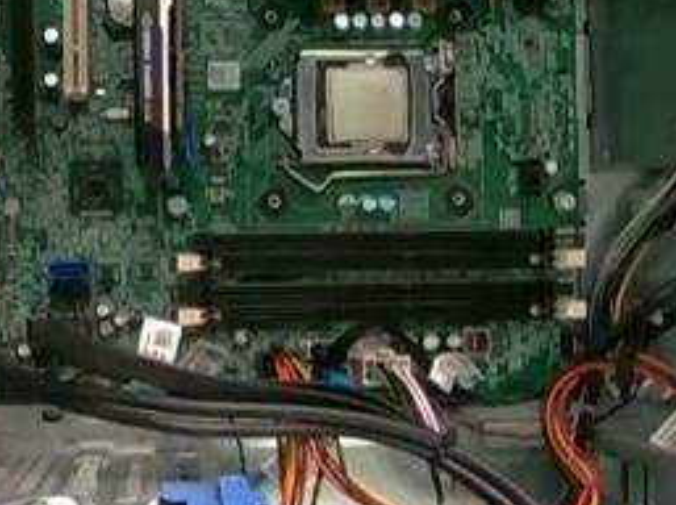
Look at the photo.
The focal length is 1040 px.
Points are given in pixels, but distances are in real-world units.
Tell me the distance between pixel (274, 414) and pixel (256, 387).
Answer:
1.1 centimetres.
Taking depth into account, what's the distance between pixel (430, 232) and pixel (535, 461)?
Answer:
10.3 centimetres.
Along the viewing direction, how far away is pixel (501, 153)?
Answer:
43.7 centimetres.
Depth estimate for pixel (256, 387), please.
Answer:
34.6 centimetres.
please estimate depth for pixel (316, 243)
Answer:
41.7 centimetres.
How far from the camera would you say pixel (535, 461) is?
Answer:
43.5 centimetres.
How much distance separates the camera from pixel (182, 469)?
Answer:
37.9 centimetres.
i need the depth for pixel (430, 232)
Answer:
42.4 centimetres.
